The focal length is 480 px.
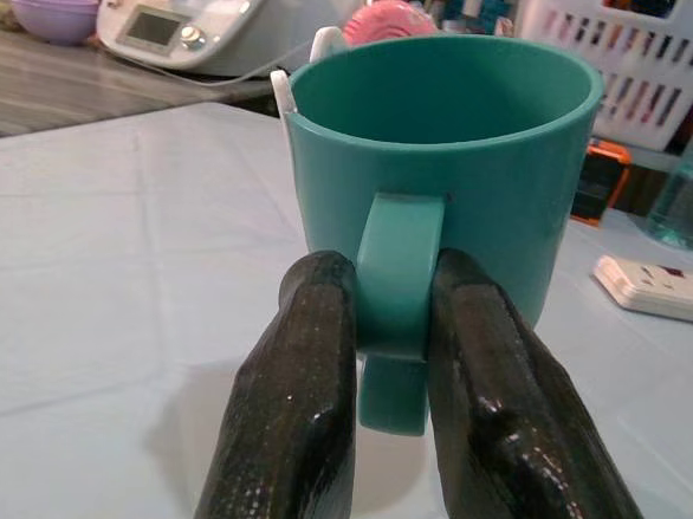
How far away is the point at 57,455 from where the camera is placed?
17.1 cm

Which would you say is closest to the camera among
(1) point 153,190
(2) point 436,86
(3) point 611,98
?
(2) point 436,86

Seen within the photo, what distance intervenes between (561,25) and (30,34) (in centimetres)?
92.6

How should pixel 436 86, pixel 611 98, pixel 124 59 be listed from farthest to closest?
pixel 124 59 > pixel 611 98 > pixel 436 86

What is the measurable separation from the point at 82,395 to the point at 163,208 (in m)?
0.19

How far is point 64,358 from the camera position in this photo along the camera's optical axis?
21.1cm

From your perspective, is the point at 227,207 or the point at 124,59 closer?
the point at 227,207

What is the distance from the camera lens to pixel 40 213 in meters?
0.32

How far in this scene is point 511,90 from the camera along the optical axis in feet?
0.50

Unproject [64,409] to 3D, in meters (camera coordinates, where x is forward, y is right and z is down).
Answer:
(0.188, -0.109, 0.058)

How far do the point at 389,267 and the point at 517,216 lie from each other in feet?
0.13

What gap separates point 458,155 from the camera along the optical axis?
0.314 ft

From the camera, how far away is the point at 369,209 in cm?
10.9

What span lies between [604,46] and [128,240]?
0.55 metres

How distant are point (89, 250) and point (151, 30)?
0.67 meters

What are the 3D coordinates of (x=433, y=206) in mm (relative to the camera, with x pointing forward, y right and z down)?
(99, 18, -11)

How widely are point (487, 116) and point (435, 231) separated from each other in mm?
86

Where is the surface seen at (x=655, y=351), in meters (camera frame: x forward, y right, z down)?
(0.325, 0.212, 0.063)

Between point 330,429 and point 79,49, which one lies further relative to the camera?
point 79,49

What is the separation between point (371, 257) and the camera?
90mm

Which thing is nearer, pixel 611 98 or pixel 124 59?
pixel 611 98

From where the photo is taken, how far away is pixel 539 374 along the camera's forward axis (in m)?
0.06

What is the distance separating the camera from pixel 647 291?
36.4cm
